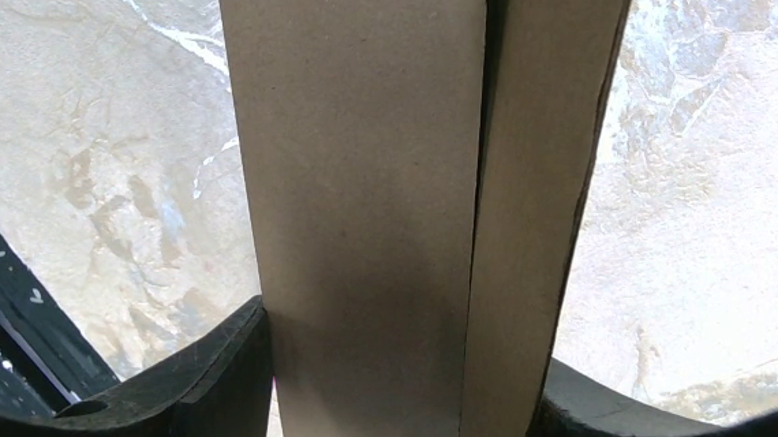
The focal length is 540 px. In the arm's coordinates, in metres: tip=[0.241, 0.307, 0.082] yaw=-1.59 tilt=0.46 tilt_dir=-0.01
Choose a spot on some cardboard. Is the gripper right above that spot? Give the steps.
Cardboard: at (352, 4)
Going straight down, the gripper lands at: (366, 303)
Error right in the picture ≈ -0.002 m
Error up in the picture ≈ 0.077 m
Picture right, in the arm's axes = (cos(yaw), sin(yaw)) = (cos(-1.59), sin(-1.59)) = (-0.019, -1.000)
Picture up, in the arm's axes = (-sin(yaw), cos(yaw)) = (1.000, -0.019)
Move = error right × picture right + error up × picture up = -0.002 × (-0.019, -1.000) + 0.077 × (1.000, -0.019) = (0.077, 0.001) m
Target = tip + move = (0.241, 0.307) + (0.077, 0.001) = (0.318, 0.308) m
Length of the move = √(0.077² + 0.001²) = 0.077 m
Lined up (within 0.02 m)? 0.077 ≥ 0.02, so no
